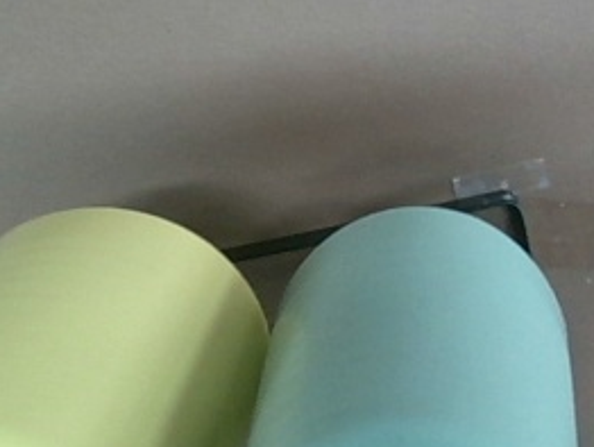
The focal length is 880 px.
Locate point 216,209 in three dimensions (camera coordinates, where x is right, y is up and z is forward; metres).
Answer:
(-0.024, 0.004, 0.289)

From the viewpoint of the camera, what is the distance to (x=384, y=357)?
0.477ft

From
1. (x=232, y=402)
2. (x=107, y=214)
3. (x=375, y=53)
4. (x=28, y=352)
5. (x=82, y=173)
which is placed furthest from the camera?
(x=82, y=173)

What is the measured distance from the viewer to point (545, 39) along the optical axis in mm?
260

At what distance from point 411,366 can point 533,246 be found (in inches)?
5.84

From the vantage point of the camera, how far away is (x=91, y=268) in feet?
0.611

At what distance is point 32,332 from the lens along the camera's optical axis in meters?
0.166

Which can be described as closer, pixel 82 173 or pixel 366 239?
pixel 366 239

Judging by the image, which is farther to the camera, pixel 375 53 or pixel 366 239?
pixel 375 53

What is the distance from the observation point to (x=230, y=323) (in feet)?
0.649

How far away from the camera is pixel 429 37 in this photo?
265 mm

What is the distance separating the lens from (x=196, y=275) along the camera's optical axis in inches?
7.81

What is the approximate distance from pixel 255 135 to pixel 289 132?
0.42 inches

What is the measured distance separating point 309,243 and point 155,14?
0.083 meters

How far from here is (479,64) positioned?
10.42 inches

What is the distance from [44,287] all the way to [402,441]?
83 mm

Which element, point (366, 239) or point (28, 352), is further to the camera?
point (366, 239)

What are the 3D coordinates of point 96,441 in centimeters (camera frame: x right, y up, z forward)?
(-3.2, -3.5, 15.2)

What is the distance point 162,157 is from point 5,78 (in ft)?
0.168

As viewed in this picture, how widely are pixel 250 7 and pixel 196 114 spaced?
37 mm

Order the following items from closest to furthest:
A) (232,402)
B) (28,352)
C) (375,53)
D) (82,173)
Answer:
(28,352) < (232,402) < (375,53) < (82,173)

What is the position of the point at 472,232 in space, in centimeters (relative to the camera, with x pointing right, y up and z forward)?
(3.8, -0.2, 18.9)

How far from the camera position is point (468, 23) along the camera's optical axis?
0.859ft
